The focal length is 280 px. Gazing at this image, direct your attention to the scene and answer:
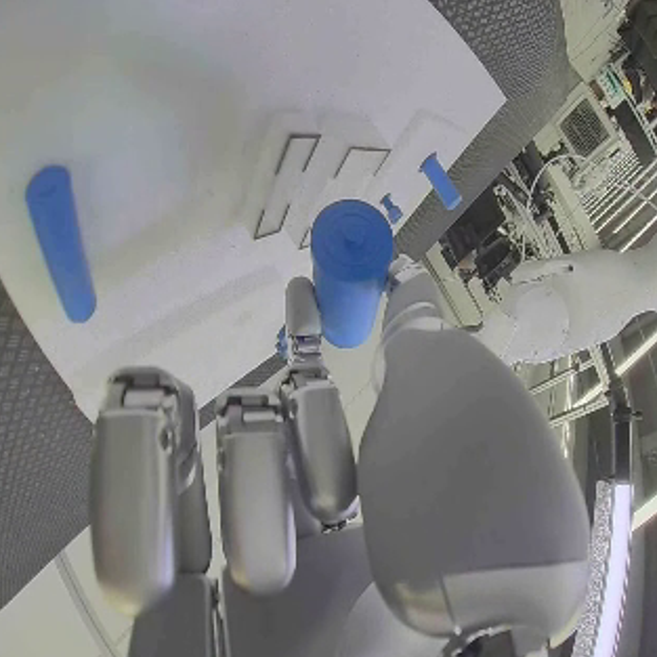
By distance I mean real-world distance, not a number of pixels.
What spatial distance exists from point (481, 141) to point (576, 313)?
221mm

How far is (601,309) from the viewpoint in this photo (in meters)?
0.267

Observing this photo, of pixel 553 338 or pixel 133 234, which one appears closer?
pixel 133 234

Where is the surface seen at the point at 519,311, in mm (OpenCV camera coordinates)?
(240, -21, 304)

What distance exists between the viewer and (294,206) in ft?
0.491

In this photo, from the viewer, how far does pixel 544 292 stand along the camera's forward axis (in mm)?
296

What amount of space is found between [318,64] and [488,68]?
6.64 inches

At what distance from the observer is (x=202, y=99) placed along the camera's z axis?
0.083 metres

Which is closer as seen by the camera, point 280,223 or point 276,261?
point 280,223

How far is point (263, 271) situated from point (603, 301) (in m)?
0.423

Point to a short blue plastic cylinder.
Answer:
[349, 269]

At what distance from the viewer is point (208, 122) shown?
9.2 centimetres

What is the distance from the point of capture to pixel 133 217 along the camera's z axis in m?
0.096

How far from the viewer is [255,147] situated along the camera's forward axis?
0.381ft

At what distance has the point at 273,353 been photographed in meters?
0.426

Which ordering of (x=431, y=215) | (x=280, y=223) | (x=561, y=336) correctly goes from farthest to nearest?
(x=431, y=215)
(x=561, y=336)
(x=280, y=223)

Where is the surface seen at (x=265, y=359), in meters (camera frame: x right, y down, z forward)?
(-0.095, 0.037, 0.418)
